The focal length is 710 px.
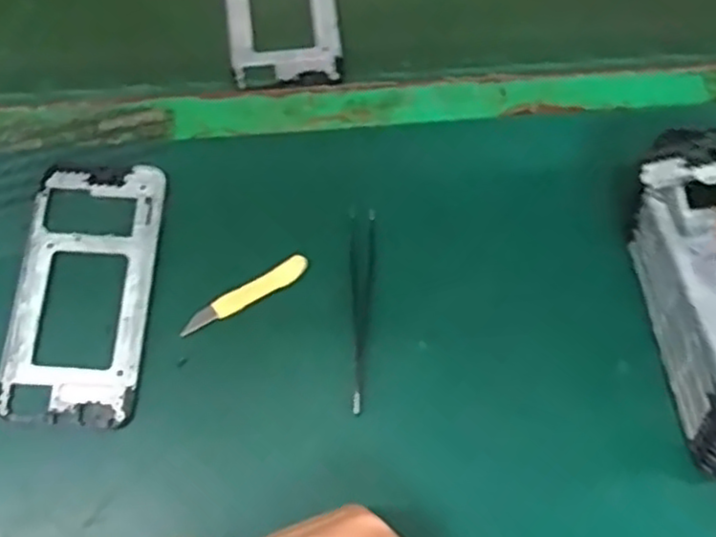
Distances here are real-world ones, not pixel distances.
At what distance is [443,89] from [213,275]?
197 millimetres

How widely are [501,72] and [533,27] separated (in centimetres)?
5.6

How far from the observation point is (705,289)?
13.73 inches

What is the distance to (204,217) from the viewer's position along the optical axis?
422 mm

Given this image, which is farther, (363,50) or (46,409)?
(363,50)

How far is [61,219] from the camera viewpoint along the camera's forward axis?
423mm

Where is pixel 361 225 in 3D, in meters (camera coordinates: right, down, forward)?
(0.002, -0.026, 0.430)

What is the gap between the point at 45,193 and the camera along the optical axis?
42.5 cm

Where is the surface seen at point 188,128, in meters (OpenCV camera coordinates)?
(-0.109, -0.090, 0.454)

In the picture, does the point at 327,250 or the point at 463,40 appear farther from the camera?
the point at 463,40

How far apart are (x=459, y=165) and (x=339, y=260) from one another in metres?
0.095

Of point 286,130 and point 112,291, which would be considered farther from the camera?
point 286,130

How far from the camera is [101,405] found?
1.261 feet

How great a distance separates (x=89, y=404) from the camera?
1.261ft

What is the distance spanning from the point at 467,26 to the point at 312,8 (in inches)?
4.43

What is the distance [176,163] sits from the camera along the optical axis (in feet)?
1.447

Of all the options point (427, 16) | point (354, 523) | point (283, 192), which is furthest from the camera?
point (427, 16)

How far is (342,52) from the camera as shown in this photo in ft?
1.630

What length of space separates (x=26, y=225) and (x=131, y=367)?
0.365ft

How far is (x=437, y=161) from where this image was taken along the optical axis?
17.37 inches

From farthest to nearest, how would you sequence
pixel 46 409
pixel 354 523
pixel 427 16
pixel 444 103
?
pixel 427 16 > pixel 444 103 > pixel 46 409 > pixel 354 523

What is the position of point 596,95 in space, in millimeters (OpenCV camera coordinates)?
(158, -115, 482)

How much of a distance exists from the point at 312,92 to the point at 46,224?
18.7cm
